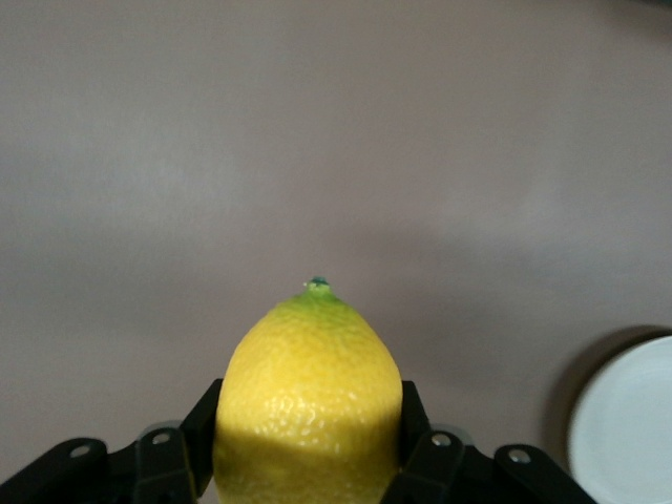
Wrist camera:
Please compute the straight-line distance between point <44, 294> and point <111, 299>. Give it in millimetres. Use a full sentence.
Point <111, 299> lies at a distance from point <44, 294> of about 56 mm.
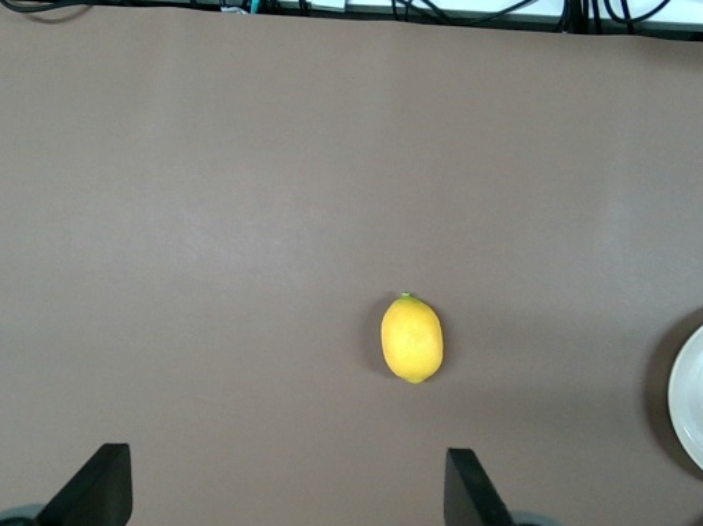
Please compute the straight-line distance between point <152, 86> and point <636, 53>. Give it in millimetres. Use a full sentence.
Point <636, 53> lies at a distance from point <152, 86> of about 542 mm.
